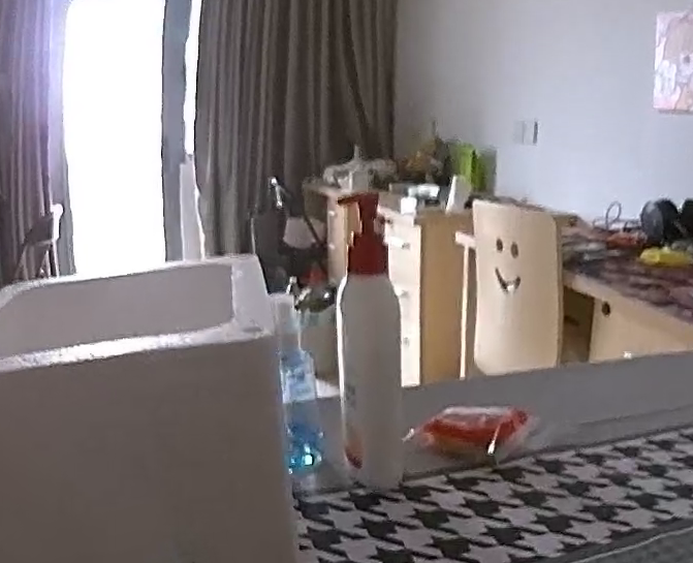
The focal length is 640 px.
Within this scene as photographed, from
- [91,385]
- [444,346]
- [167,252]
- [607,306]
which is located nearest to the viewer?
[91,385]

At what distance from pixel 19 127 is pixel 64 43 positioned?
59.0 centimetres

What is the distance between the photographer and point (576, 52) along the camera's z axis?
79.44 inches

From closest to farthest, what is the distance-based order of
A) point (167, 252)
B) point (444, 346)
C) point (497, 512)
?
point (497, 512) → point (444, 346) → point (167, 252)

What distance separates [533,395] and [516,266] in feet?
2.436

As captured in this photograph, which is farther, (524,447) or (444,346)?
(444,346)

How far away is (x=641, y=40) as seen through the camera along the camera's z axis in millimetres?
1678

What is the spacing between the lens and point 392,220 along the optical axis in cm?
219.4

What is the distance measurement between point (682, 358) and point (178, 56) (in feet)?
12.165

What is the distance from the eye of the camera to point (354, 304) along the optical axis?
41.0cm

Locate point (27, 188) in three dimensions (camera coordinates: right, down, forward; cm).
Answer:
(-190.6, -61.1, 341.3)

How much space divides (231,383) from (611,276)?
3.282ft

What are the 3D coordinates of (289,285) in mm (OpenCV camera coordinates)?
(-279, 16, 3128)

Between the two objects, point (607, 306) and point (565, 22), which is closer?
point (607, 306)

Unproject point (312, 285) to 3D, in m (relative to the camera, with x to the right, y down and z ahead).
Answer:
(-0.168, 0.018, 3.138)

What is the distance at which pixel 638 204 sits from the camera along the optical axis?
69.04 inches

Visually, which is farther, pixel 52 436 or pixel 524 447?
pixel 524 447

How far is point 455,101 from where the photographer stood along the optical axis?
3.007 metres

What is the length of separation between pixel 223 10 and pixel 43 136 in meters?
1.258

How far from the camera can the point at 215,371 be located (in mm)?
244

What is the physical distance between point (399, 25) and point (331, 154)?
91.5 cm

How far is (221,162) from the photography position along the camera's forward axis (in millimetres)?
3745

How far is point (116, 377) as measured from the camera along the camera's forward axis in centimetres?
23.6
